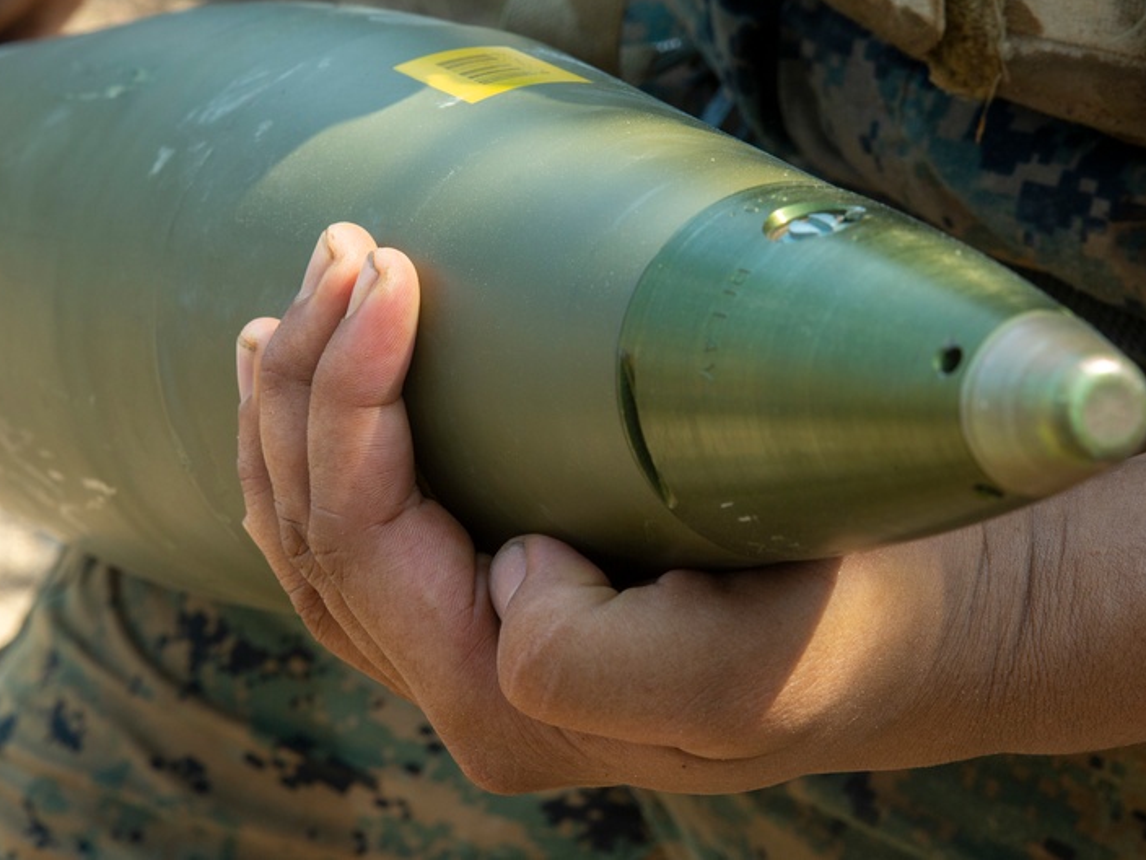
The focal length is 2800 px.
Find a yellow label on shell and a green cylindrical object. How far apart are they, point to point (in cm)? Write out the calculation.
Yellow label on shell: pixel (484, 72), depth ≈ 109.7 cm
Green cylindrical object: pixel (528, 250), depth ≈ 98.2 cm
Difference across the image ≈ 7.3 cm
Depth difference = 109.7 − 98.2 = 11.5 cm
Total distance = √(difference across the image² + depth difference²) = √(7.3² + 11.5²) = 13.6 cm
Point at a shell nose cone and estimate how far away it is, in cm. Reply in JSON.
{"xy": [1052, 404], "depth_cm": 82.5}
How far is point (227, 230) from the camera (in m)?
1.088
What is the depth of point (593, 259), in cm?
96.2
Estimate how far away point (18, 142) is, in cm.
124.6
